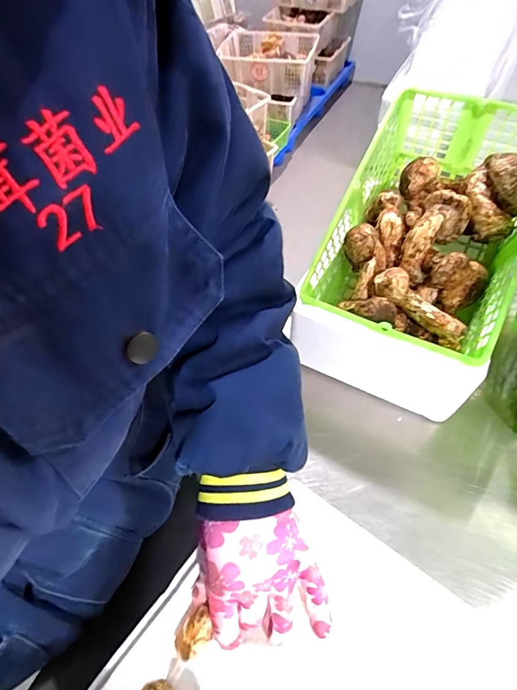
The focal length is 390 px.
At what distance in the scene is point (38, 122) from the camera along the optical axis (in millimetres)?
116

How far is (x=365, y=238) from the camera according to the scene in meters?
0.49

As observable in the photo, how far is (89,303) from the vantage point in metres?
0.15

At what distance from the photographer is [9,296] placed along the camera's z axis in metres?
0.14

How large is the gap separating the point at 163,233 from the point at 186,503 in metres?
0.42

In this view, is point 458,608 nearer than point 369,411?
Yes

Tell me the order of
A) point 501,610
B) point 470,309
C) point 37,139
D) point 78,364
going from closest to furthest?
point 37,139 → point 78,364 → point 501,610 → point 470,309

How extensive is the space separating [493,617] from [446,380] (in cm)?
24.1

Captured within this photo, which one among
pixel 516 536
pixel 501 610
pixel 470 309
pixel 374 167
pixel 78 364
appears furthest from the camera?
pixel 374 167

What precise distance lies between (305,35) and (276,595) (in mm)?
2682

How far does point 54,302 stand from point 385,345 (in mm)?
385

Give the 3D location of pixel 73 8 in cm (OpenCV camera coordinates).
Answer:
(-5.4, -9.8, 11.5)

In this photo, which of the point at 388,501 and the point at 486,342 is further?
the point at 388,501

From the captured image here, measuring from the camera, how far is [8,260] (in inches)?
5.07

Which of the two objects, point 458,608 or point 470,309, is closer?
point 458,608

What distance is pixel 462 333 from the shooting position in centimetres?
44.1

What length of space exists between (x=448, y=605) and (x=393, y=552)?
6.9 cm

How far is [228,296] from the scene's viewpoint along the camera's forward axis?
12.09 inches

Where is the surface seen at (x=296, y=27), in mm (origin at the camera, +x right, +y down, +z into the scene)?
(210, -1772, 2190)

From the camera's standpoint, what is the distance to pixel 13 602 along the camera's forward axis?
258 millimetres

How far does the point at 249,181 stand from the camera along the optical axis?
288 mm

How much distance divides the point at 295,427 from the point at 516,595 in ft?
1.10

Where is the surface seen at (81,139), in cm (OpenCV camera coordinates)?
(-5.6, -6.5, 12.5)
